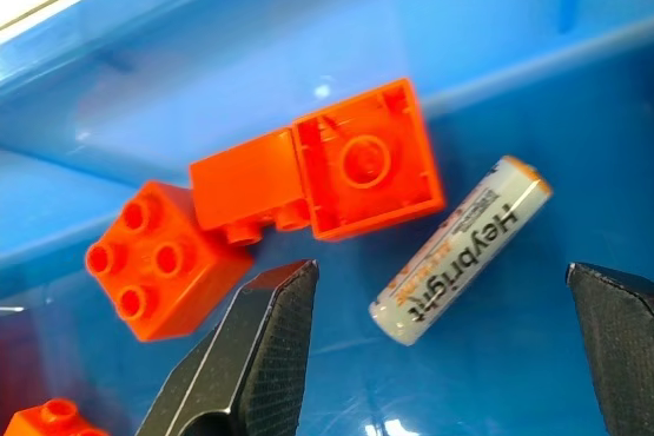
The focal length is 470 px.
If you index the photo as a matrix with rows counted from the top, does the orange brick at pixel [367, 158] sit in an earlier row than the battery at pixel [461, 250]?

yes

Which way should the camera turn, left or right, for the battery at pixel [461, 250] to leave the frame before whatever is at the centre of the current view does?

left

